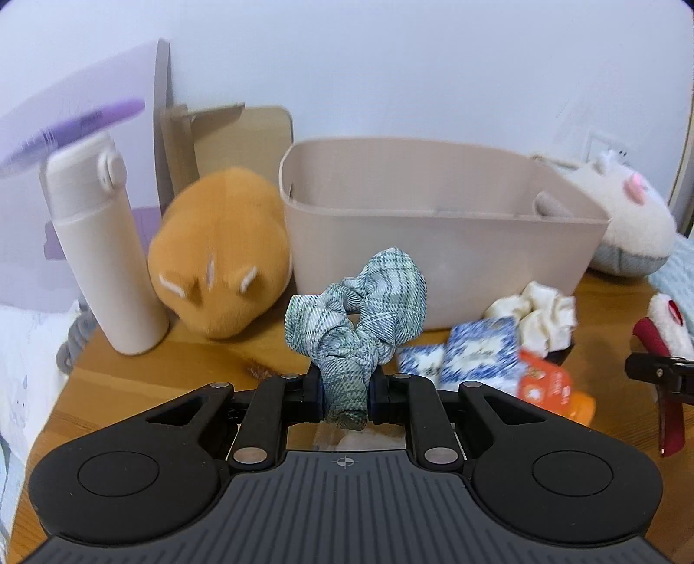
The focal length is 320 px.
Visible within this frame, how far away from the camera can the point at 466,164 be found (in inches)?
14.46

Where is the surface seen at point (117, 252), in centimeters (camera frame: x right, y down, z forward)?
(-16.4, -2.3, 19.0)

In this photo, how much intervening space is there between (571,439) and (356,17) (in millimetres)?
555

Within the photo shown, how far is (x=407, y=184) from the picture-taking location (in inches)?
14.92

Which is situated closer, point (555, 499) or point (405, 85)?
point (555, 499)

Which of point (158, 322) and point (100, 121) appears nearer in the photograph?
point (100, 121)

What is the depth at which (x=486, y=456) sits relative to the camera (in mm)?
57

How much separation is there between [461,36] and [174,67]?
1.589 feet

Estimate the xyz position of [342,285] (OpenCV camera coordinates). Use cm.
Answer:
(-0.2, 0.1, 14.0)

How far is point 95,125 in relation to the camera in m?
0.158

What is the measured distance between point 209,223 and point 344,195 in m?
0.195

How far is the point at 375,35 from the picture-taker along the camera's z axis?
1.303 ft

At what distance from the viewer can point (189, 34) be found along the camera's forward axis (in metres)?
0.374

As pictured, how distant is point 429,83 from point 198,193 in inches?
16.17

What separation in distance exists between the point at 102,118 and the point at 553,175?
0.440 m

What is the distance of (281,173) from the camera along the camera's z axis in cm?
23.7

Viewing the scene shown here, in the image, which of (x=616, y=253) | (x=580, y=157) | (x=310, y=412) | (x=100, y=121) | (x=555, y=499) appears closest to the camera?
(x=555, y=499)

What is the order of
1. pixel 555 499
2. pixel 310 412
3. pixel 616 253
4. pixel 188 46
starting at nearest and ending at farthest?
pixel 555 499 → pixel 310 412 → pixel 616 253 → pixel 188 46

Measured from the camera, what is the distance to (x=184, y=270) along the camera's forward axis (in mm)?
201

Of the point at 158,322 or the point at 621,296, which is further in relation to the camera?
the point at 621,296

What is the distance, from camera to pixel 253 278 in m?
0.216

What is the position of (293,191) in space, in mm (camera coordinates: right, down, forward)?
(-53, -92, 312)

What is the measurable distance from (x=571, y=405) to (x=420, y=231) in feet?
0.519
